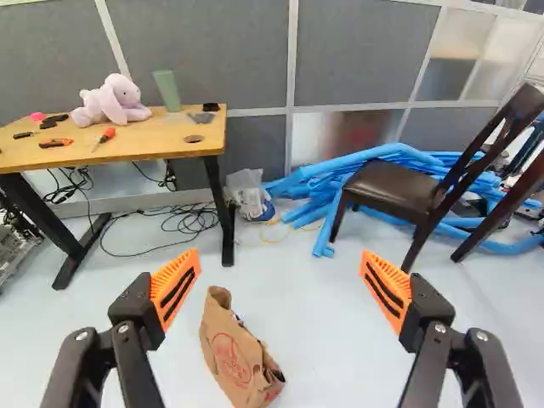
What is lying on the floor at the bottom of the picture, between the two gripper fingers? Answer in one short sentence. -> It is a crumpled brown paper bag.
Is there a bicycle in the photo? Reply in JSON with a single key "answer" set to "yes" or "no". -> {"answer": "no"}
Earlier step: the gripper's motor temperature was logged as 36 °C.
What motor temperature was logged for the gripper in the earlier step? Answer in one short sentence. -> The logged motor temperature was 36 °C.
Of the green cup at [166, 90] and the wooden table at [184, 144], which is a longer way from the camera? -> the green cup
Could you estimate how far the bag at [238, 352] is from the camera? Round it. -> 64cm
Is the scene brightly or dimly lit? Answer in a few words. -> Brightly lit
